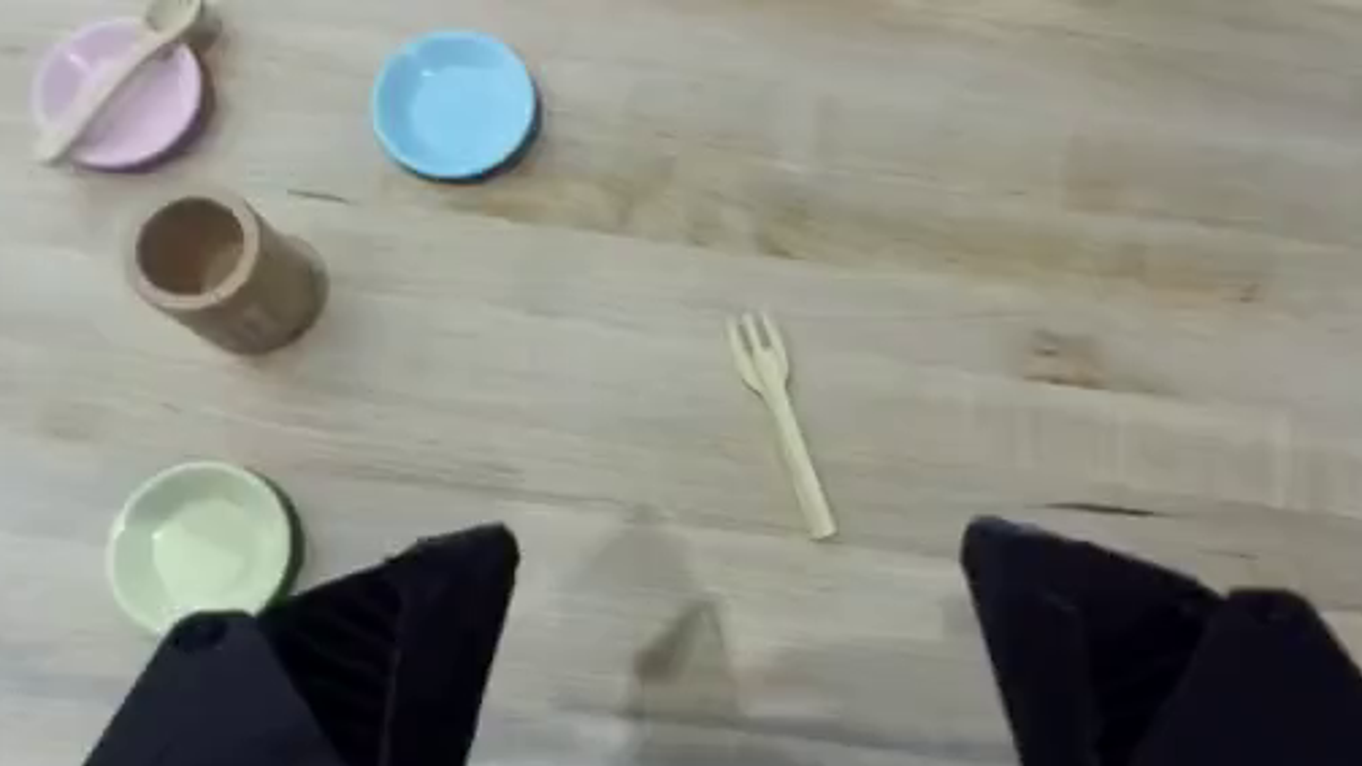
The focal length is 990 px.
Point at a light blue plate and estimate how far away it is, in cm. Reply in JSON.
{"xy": [453, 96], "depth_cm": 49.1}
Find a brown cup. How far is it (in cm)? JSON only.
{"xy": [228, 274], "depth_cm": 44.8}
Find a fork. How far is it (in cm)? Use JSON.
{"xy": [759, 347], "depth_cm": 46.8}
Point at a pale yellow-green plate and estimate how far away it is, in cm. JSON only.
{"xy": [199, 545], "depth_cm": 44.3}
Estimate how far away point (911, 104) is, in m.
0.502
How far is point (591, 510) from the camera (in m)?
0.456
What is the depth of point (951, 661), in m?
0.447
